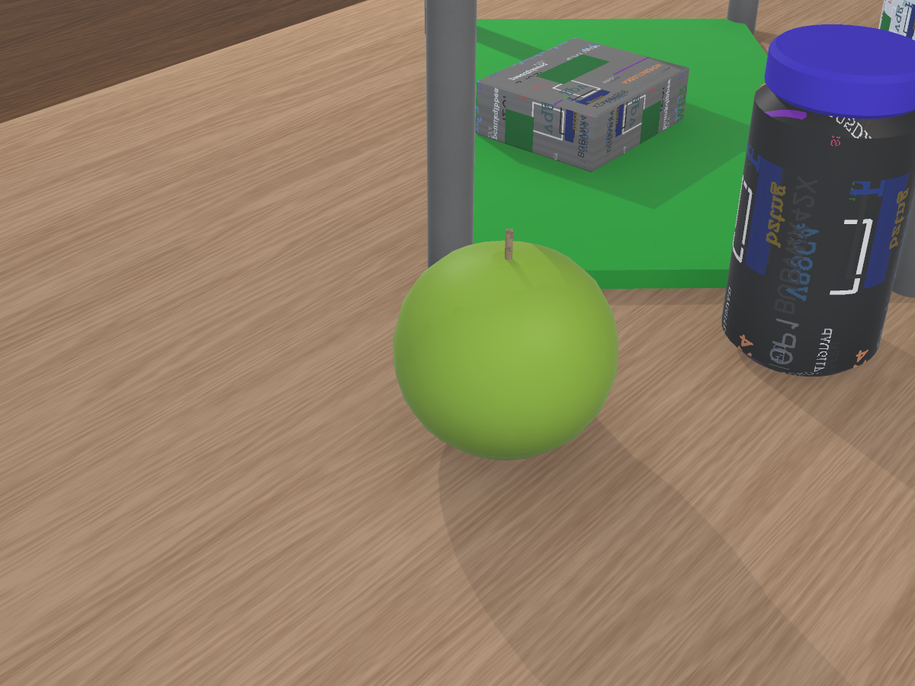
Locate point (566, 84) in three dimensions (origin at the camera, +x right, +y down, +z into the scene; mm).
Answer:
(55, -130, 612)

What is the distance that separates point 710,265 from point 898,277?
7.9 centimetres

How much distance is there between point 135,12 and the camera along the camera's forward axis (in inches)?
116.55

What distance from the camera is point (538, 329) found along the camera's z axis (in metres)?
0.378

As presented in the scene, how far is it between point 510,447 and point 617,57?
32.0cm

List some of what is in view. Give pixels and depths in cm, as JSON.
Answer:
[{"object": "jar", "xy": [823, 199], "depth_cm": 41.8}]

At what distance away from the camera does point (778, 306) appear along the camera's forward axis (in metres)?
0.446

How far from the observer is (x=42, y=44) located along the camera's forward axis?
276.4 cm

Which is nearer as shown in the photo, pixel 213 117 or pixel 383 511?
pixel 383 511

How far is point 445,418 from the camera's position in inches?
15.36

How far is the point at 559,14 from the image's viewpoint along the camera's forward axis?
2.712 ft

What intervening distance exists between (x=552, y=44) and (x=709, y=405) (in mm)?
366

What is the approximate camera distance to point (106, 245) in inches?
21.53

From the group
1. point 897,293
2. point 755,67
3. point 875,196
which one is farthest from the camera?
point 755,67

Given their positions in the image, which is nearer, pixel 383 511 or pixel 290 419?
pixel 383 511

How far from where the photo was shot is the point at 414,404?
0.400 metres

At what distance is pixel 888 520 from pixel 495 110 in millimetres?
307

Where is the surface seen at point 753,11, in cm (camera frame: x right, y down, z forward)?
(19.0, -21.3, 78.2)
